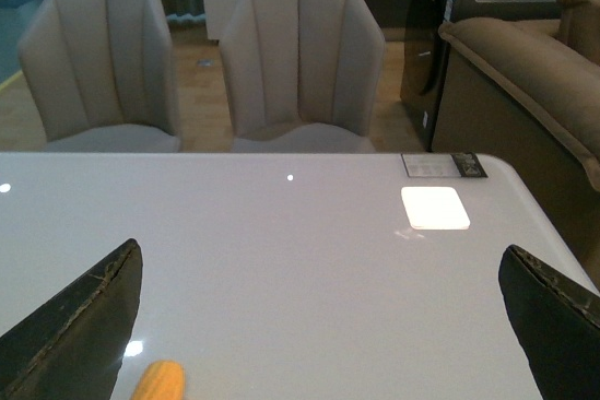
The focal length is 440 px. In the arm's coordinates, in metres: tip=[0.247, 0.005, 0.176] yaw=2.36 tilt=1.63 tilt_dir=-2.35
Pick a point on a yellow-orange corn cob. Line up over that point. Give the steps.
Yellow-orange corn cob: pixel (153, 390)
Where the gripper would land: below the picture
Error right in the picture ≈ -0.132 m
Error up in the picture ≈ 0.170 m
Picture right, in the arm's axes = (cos(yaw), sin(yaw)) = (cos(2.36), sin(2.36)) = (-0.710, 0.704)
Picture up, in the arm's axes = (-sin(yaw), cos(yaw)) = (-0.704, -0.710)
Move = error right × picture right + error up × picture up = -0.132 × (-0.710, 0.704) + 0.170 × (-0.704, -0.710) = (-0.026, -0.214) m
Target = tip + move = (0.247, 0.005) + (-0.026, -0.214) = (0.221, -0.209) m
Length of the move = √((-0.026)² + (-0.214)²) = 0.216 m
Already lined up (within 0.02 m)? 0.216 ≥ 0.02, so no
